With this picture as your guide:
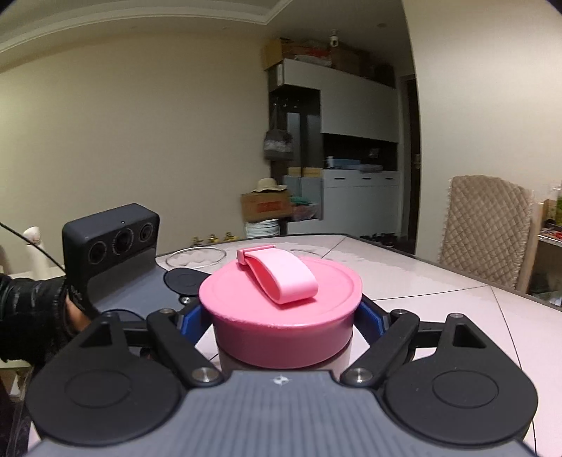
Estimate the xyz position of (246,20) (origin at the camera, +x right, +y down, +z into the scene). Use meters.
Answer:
(-0.327, -1.977, 1.749)

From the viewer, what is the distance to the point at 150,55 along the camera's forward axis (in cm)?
174.0

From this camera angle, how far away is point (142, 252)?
8.07 inches

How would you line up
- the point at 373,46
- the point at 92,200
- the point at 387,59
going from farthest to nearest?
the point at 387,59 > the point at 373,46 > the point at 92,200

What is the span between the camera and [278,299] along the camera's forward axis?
11.7 cm

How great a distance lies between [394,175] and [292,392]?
3223 millimetres

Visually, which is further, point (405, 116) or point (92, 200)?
point (405, 116)

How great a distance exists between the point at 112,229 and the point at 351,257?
1.673ft

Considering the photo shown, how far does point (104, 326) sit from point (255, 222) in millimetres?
2262

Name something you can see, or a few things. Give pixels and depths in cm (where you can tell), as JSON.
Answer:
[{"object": "quilted chair", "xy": [488, 225], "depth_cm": 85.1}, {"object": "glass dish", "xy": [195, 257]}]

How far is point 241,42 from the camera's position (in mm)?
2075

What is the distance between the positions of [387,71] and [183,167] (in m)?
2.679

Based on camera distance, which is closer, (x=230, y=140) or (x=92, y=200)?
(x=92, y=200)

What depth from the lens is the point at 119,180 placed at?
193.3 centimetres

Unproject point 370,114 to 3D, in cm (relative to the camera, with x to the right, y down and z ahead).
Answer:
(97.8, -137.4, 256.9)

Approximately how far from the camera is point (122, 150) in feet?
6.170

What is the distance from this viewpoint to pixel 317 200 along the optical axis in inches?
99.78

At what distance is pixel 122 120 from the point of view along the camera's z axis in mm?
1808
